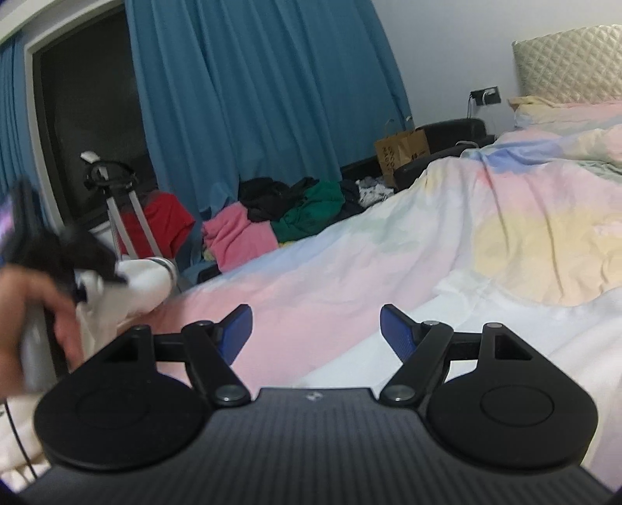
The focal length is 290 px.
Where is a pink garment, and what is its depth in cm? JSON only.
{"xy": [234, 241], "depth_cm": 136.9}
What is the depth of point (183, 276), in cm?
142.1
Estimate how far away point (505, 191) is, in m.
0.519
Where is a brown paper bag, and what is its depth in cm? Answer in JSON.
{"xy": [396, 149], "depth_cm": 160.3}
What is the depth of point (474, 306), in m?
0.296
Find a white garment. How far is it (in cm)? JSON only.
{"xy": [474, 305], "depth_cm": 29.8}
